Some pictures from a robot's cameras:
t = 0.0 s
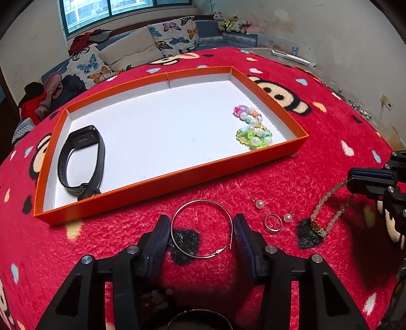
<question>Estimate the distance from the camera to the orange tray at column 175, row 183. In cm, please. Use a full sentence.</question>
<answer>The image puts the orange tray at column 175, row 183 at a depth of 12.7 centimeters.</answer>
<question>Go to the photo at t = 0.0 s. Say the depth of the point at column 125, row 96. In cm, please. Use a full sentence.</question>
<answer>The image puts the point at column 125, row 96 at a depth of 22.5 centimeters.</answer>
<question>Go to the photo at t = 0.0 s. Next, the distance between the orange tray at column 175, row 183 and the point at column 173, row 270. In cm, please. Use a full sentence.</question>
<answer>The segment joining the orange tray at column 175, row 183 and the point at column 173, row 270 has a length of 6.9 centimeters.</answer>
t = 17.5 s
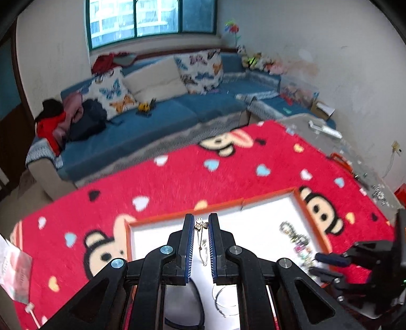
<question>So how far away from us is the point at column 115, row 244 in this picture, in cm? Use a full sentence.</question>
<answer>Relative to the camera, the point at column 115, row 244 sits at a depth of 21.3 centimeters.</answer>
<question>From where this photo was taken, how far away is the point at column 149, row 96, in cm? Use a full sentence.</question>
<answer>In this image, the depth of the point at column 149, row 96 is roughly 136.0 centimeters.</answer>
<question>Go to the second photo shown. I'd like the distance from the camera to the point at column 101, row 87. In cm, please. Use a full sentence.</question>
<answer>The distance between the camera and the point at column 101, row 87 comes out to 112.1 centimeters.</answer>
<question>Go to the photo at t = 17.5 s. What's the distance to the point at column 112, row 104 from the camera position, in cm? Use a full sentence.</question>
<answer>The distance between the camera and the point at column 112, row 104 comes out to 118.3 centimeters.</answer>
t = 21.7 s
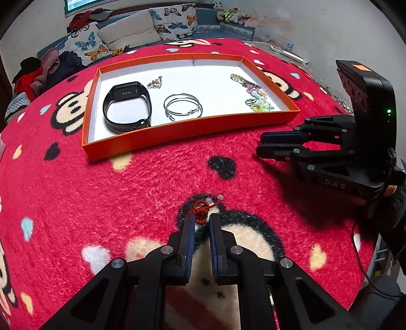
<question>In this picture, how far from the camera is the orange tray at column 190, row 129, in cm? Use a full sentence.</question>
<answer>The distance from the camera to the orange tray at column 190, row 129 is 17.2 centimeters.</answer>
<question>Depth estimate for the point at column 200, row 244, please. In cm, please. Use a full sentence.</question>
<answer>The z-distance from the camera to the point at column 200, row 244 is 12.7 centimeters.</answer>
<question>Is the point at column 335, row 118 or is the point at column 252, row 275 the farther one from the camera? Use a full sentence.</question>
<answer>In this photo, of the point at column 335, row 118 and the point at column 252, row 275, the more distant one is the point at column 335, row 118.</answer>
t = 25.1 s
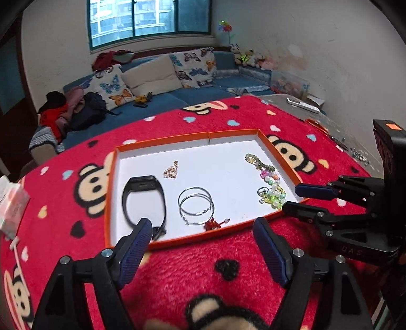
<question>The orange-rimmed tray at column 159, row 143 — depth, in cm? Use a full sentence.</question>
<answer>The camera is separated from the orange-rimmed tray at column 159, row 143 by 29.7 centimeters.</answer>
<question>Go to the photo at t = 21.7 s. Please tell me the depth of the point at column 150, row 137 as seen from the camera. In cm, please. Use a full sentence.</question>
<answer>The camera depth at the point at column 150, row 137 is 15.7 centimeters.</answer>
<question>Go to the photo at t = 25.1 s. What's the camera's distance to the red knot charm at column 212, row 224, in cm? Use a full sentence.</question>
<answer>Looking through the camera, the red knot charm at column 212, row 224 is about 20.8 centimeters away.</answer>
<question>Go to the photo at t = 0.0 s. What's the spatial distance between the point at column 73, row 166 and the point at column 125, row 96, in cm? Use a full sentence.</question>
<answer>The Euclidean distance from the point at column 73, row 166 to the point at column 125, row 96 measures 13.8 centimeters.</answer>
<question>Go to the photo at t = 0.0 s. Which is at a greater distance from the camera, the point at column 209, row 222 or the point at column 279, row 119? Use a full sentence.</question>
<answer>As for the point at column 209, row 222 and the point at column 279, row 119, the farther away is the point at column 279, row 119.</answer>
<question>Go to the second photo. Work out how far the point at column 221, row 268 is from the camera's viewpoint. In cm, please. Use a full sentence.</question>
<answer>Measured from the camera, the point at column 221, row 268 is 6.6 centimeters away.</answer>
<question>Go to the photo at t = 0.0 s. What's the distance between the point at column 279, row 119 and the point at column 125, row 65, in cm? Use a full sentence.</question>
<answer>Between the point at column 279, row 119 and the point at column 125, row 65, the distance is 157.1 centimeters.</answer>
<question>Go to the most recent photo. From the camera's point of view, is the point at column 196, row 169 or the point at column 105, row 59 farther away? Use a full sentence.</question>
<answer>Of the point at column 105, row 59 and the point at column 196, row 169, the more distant from the viewpoint is the point at column 105, row 59.</answer>
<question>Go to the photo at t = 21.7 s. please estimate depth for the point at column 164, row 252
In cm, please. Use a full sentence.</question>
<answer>The point at column 164, row 252 appears at a camera distance of 7.4 centimeters.</answer>
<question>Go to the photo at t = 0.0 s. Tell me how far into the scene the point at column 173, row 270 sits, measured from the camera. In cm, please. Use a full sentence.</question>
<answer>The point at column 173, row 270 lies at roughly 10.0 centimeters from the camera.</answer>
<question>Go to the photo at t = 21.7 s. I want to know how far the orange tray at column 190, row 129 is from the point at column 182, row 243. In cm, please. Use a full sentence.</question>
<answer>The distance from the orange tray at column 190, row 129 to the point at column 182, row 243 is 12.1 centimeters.</answer>
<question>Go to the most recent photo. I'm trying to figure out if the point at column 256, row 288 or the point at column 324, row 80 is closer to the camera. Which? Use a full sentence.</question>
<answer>Comparing the point at column 256, row 288 with the point at column 324, row 80, the nearer to the camera is the point at column 256, row 288.</answer>
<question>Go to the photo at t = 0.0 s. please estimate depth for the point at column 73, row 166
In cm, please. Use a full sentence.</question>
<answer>The image puts the point at column 73, row 166 at a depth of 15.2 centimeters.</answer>
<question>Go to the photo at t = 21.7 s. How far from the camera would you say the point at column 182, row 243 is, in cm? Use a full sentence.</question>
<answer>The estimated depth of the point at column 182, row 243 from the camera is 8.3 centimeters.</answer>
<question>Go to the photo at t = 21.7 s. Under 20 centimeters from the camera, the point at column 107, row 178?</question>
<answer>yes</answer>
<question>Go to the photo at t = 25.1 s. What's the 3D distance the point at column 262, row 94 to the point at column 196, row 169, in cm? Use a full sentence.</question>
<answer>Going straight from the point at column 262, row 94 to the point at column 196, row 169 covers 157.4 centimeters.</answer>
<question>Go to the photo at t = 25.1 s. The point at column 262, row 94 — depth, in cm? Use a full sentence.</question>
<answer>In camera coordinates, the point at column 262, row 94 has a depth of 150.8 centimeters.</answer>
